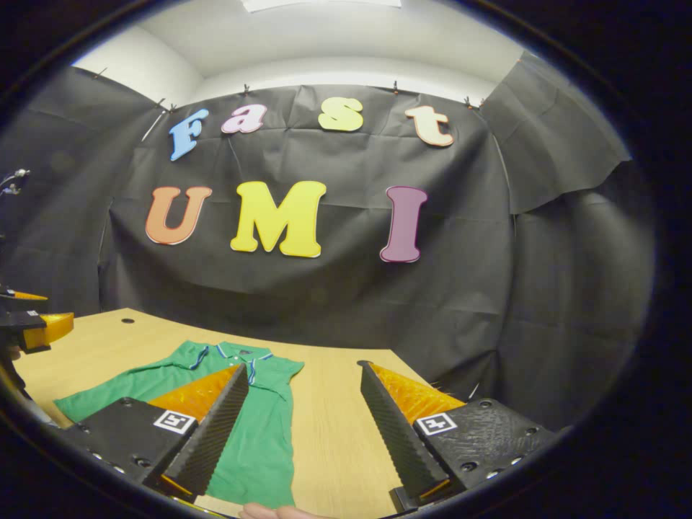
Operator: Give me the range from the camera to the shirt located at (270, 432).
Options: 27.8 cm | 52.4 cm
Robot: 27.8 cm
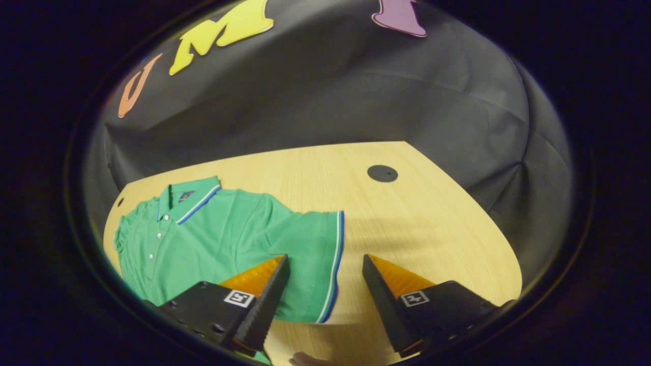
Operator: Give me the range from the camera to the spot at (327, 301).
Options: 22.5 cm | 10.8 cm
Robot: 10.8 cm
